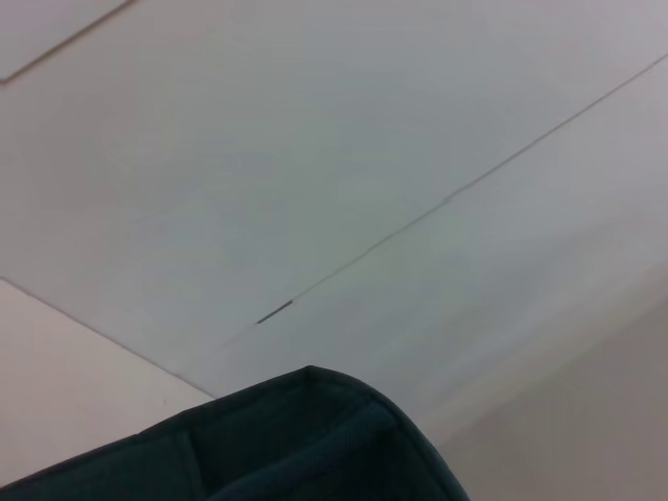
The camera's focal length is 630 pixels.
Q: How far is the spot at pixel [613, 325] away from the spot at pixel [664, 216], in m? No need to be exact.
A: Approximately 0.51m.
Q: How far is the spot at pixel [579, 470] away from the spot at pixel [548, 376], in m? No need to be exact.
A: Approximately 0.22m.
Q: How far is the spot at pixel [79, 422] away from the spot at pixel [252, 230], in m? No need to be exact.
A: Approximately 0.20m.
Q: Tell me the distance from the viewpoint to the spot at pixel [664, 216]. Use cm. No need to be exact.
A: Approximately 104cm.
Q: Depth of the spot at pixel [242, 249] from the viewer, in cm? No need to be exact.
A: Approximately 56cm.
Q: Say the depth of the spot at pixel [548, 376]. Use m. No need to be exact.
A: Approximately 1.56m.
